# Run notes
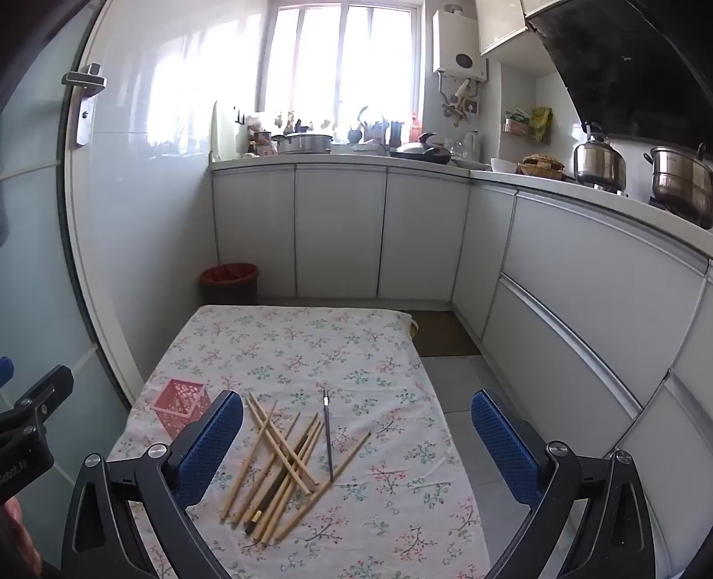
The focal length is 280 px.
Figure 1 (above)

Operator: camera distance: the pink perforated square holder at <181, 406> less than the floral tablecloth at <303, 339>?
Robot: Yes.
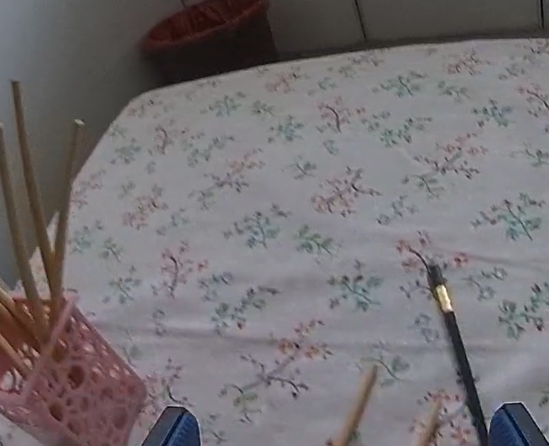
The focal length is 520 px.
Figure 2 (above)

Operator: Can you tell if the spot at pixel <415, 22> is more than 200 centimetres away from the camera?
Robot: No.
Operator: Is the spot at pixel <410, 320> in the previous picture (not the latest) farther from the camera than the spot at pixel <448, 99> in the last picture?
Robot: Yes.
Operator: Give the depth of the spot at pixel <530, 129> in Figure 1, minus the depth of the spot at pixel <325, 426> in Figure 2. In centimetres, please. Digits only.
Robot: 78.2
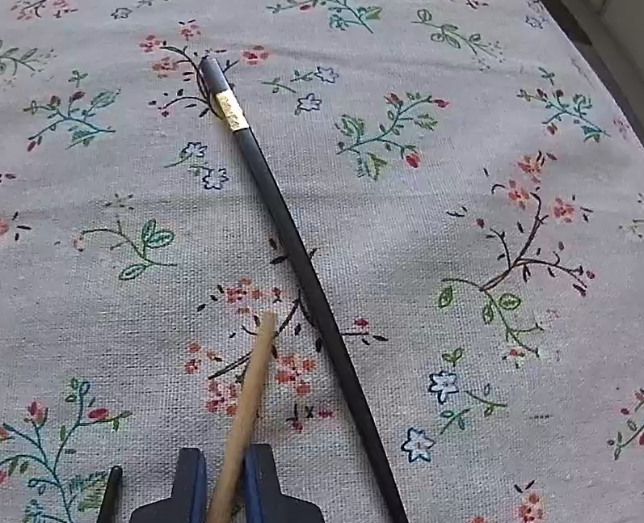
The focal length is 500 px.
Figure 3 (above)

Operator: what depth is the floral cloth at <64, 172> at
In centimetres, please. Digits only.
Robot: 15.6
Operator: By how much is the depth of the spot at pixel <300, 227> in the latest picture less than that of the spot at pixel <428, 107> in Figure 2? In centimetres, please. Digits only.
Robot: 31.7
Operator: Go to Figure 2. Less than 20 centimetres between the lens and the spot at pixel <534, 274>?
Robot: No.
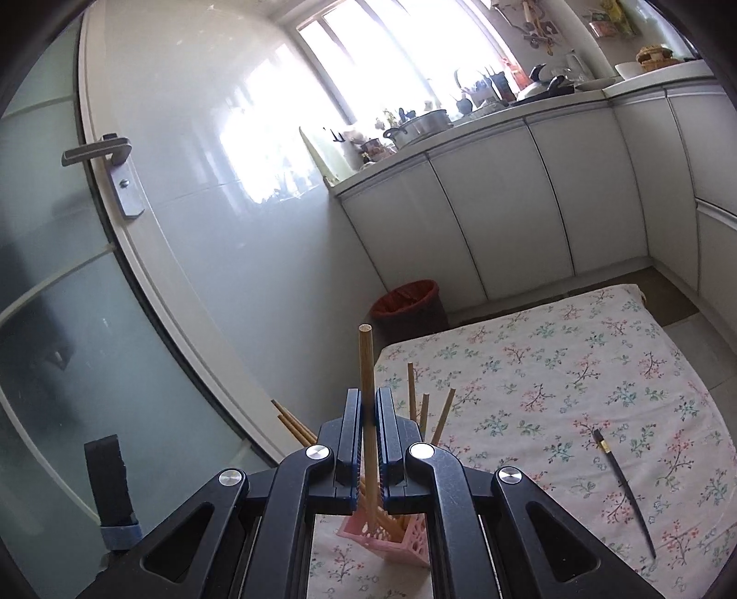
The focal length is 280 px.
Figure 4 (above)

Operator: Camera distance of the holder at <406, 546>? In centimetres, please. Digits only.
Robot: 18.8
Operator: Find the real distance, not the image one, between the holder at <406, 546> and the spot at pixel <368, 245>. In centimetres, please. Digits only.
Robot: 109.7
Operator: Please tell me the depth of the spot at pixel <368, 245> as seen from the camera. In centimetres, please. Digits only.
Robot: 115.5
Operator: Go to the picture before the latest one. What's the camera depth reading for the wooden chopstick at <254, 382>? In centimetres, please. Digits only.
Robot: 12.7
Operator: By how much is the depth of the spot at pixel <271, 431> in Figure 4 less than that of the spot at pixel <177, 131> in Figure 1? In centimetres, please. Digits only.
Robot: 23.8
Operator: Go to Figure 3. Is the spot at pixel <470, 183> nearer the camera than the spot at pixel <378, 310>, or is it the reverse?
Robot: spot at pixel <378, 310>
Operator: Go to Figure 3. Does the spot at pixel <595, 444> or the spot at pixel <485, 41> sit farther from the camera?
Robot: spot at pixel <485, 41>
